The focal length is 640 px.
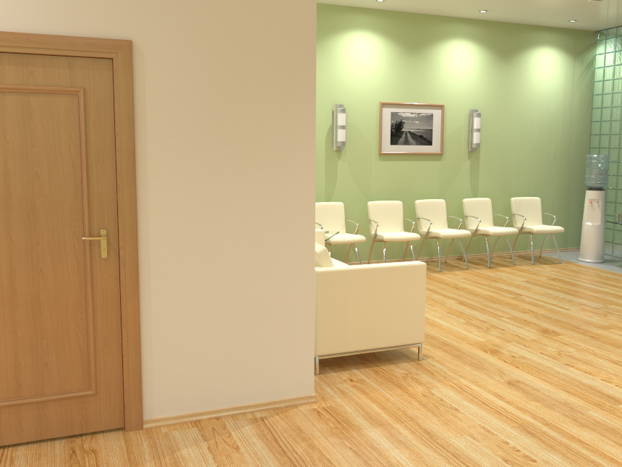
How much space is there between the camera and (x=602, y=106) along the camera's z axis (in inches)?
375

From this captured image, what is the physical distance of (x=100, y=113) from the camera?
3368 millimetres

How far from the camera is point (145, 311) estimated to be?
3.57 metres

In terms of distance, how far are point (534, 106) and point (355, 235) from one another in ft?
11.9

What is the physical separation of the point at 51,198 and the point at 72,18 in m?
0.92

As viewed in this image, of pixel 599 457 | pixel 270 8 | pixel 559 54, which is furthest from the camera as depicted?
pixel 559 54

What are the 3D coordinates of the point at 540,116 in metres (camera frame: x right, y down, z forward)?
(3.40, -1.72, 9.39)

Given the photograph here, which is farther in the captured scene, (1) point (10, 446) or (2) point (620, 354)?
(2) point (620, 354)

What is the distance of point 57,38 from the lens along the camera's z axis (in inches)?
127

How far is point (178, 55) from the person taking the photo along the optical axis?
3.46m

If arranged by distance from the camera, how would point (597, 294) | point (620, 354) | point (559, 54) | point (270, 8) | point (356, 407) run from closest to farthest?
1. point (270, 8)
2. point (356, 407)
3. point (620, 354)
4. point (597, 294)
5. point (559, 54)

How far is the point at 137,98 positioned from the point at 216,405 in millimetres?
1800

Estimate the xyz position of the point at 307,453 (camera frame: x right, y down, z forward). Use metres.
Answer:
(-0.02, 1.14, 3.34)

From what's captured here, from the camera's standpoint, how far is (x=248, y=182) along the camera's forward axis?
3.69 m

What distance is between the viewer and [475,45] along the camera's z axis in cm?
883

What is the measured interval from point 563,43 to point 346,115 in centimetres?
369

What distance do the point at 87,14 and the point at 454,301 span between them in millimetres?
4631

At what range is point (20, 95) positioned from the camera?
3223 mm

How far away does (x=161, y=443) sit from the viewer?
3465 mm

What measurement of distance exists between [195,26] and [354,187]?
5.14m

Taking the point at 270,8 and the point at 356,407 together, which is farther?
the point at 356,407

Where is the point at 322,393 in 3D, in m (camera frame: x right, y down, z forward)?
(0.08, 1.03, 4.15)

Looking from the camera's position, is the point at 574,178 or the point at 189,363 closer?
the point at 189,363
